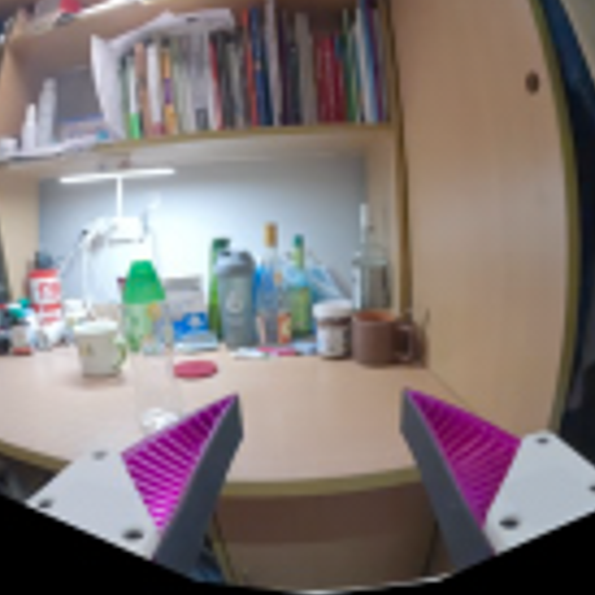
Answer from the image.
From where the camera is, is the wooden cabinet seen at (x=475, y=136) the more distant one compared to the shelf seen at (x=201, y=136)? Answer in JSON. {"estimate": false}
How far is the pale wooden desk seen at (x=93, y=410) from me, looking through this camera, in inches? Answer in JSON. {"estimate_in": 20}
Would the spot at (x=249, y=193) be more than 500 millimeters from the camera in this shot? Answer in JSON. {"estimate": true}
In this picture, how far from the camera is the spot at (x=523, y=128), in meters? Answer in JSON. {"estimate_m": 0.31}
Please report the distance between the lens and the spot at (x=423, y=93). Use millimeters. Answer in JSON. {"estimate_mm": 569}
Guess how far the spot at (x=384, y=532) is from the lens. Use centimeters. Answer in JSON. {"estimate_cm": 58}
